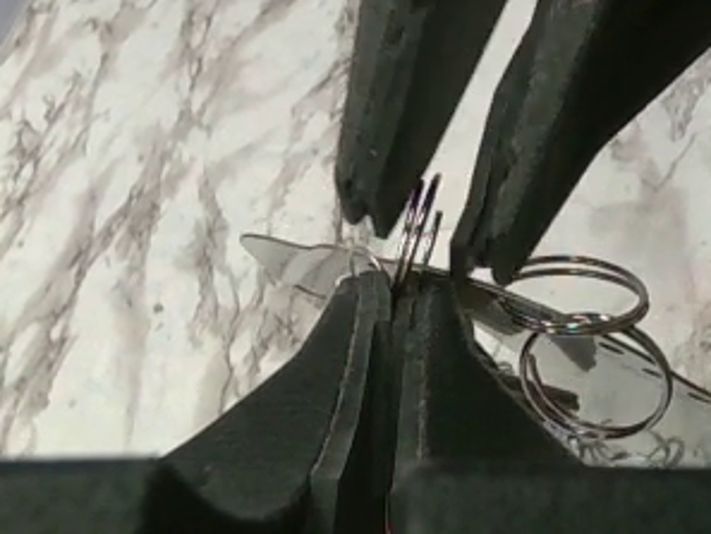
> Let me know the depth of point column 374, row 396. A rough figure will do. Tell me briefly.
About 100 mm.
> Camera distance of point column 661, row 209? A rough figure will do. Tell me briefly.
Its depth is about 472 mm.
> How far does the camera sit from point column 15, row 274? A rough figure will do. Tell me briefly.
Roughly 673 mm.
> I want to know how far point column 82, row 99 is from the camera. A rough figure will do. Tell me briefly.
It's roughly 738 mm from the lens.
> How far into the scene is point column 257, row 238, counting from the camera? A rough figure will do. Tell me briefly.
565 mm from the camera.
